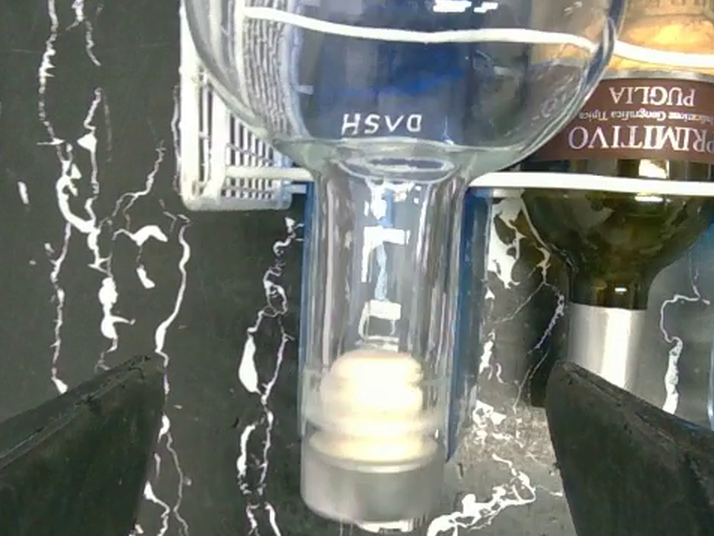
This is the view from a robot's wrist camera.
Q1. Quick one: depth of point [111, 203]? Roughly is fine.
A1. 12 in

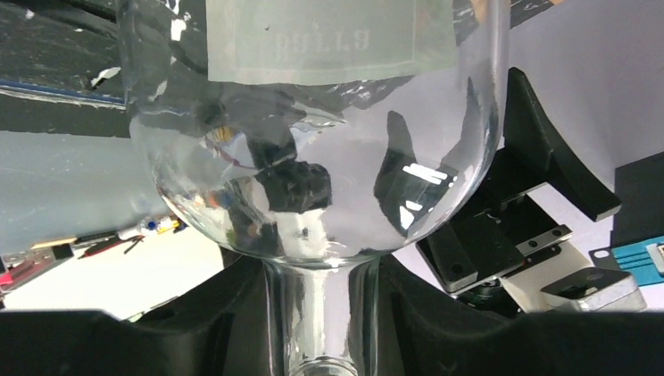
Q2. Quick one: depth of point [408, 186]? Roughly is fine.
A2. 3 in

